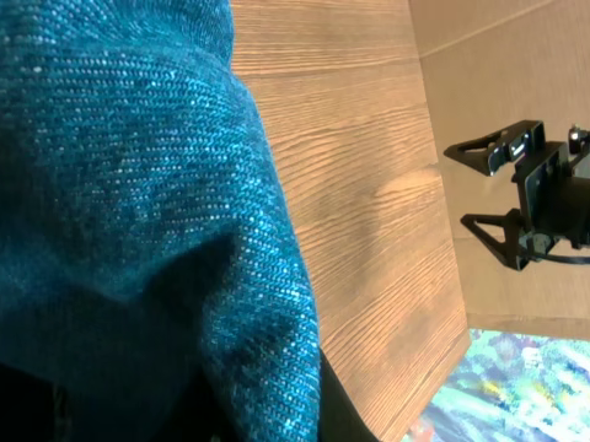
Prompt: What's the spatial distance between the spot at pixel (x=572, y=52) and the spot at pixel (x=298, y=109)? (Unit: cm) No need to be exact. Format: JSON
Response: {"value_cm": 49}

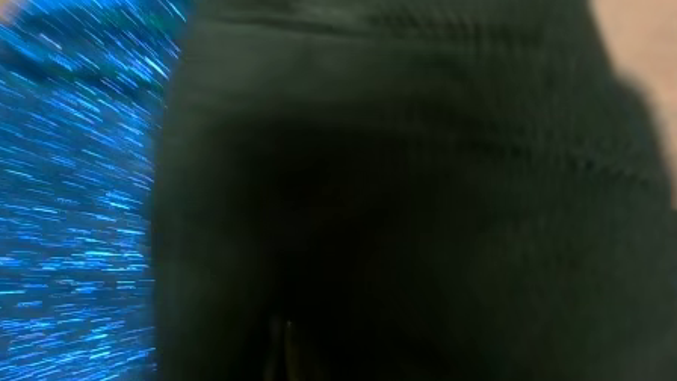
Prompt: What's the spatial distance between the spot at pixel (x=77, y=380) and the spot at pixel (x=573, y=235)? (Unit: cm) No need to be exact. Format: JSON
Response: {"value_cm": 15}

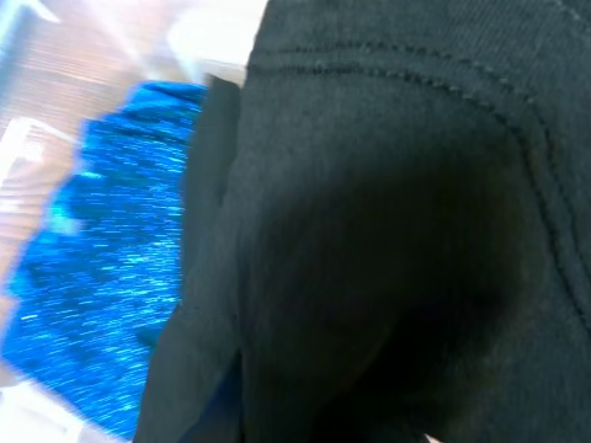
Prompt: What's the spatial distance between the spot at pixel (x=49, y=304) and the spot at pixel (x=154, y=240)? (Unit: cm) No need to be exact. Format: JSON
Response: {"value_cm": 8}

